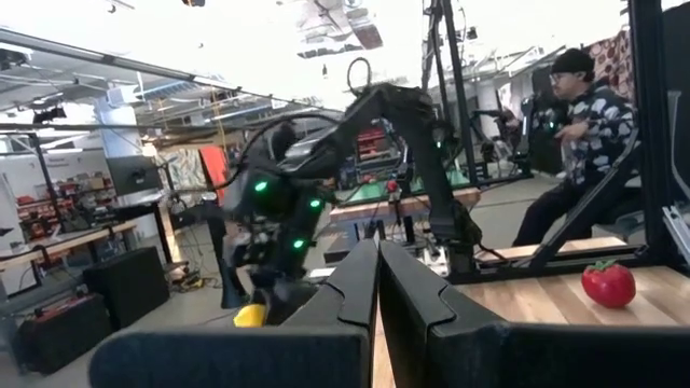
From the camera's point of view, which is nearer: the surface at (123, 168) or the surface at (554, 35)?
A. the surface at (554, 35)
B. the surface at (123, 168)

B. the surface at (123, 168)

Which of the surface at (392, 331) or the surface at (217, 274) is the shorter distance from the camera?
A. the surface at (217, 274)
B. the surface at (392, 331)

B. the surface at (392, 331)

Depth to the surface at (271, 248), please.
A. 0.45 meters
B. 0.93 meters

A. 0.45 meters

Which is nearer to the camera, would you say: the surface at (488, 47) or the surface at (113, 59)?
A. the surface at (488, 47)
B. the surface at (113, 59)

B. the surface at (113, 59)

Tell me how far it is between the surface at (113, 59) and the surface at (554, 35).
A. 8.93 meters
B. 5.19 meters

B. 5.19 meters

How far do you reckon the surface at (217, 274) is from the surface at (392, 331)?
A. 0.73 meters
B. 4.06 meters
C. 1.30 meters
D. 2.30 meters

B. 4.06 meters

